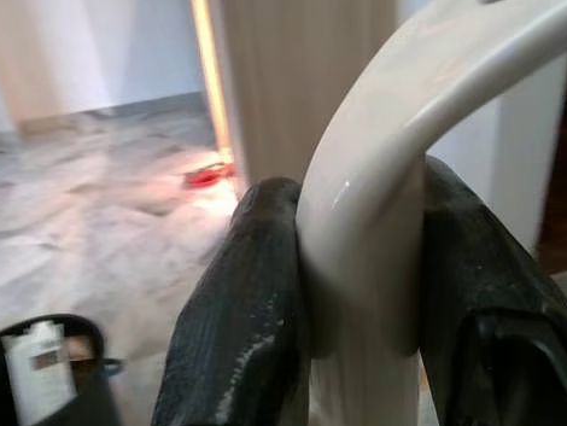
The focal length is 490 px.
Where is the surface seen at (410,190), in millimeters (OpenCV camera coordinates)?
(16, -3, 61)

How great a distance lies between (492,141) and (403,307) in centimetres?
94.4

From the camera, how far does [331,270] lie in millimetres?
68

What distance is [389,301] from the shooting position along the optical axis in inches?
2.76

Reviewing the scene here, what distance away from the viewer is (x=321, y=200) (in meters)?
0.065

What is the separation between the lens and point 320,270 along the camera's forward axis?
6.9 centimetres

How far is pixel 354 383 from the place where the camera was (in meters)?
0.082

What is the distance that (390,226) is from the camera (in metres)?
0.063

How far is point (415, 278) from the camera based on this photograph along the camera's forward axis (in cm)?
7.0

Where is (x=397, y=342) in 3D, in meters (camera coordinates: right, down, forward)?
(0.018, 0.020, 0.077)

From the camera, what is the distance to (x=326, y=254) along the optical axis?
0.219 feet

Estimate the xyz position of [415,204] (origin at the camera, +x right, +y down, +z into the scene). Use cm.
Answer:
(1.7, -0.1, 6.2)

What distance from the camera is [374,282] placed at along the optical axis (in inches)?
2.66
